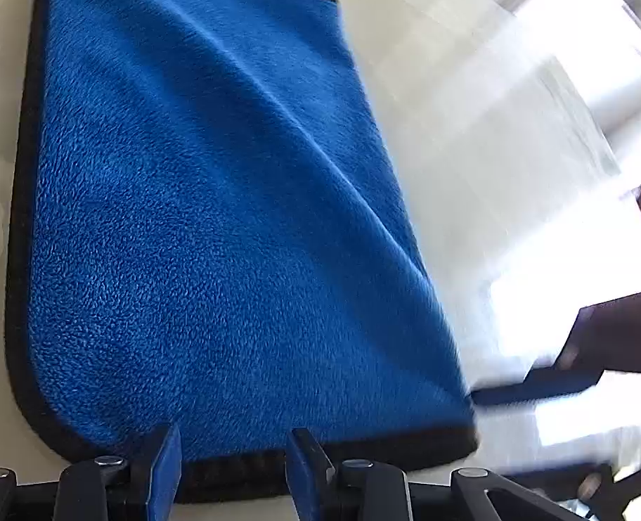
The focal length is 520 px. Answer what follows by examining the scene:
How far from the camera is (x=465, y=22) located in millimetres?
610

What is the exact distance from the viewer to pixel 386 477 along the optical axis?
9.4 cm

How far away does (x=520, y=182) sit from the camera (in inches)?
18.56

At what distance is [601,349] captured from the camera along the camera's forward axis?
24.7cm

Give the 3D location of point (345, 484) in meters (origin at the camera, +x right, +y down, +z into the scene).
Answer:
(0.006, 0.043, 0.095)

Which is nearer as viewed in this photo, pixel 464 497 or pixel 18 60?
pixel 464 497

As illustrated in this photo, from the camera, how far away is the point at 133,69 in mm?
250

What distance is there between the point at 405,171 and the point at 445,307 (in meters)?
0.102

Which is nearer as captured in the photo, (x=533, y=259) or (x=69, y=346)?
(x=69, y=346)

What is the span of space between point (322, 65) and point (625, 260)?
1.453ft

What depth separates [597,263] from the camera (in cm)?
50.2

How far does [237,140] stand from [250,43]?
9.8cm

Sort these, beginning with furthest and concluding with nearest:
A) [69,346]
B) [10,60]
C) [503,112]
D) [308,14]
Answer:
[503,112] → [308,14] → [10,60] → [69,346]

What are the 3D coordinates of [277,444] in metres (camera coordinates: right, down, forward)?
(-0.016, 0.074, 0.203)

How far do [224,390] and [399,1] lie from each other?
47.7cm

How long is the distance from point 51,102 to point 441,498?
0.750 feet

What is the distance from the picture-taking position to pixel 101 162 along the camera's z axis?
218 millimetres

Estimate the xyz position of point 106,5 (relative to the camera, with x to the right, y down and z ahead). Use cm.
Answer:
(-11.6, -14.9, 25.9)

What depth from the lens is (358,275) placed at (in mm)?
263

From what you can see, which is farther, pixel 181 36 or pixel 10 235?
pixel 181 36

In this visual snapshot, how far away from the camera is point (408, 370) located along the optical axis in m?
0.256

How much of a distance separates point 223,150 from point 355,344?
0.375 ft

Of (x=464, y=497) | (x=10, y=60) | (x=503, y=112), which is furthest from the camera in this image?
(x=503, y=112)
